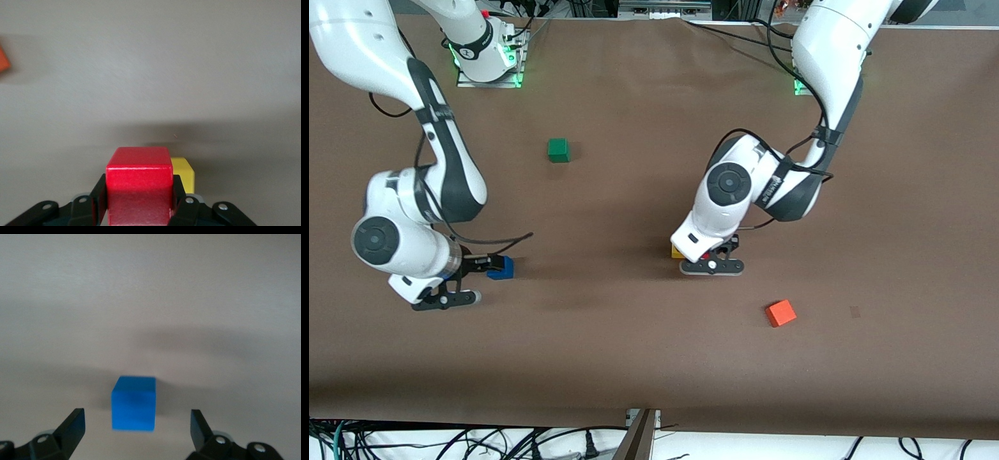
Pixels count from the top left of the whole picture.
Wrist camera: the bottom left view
Q: Find the depth of the blue block at x=134, y=403. In cm, please.
A: 21
Q: how wide would u say the blue block at x=134, y=403 is
In cm, please.
A: 5
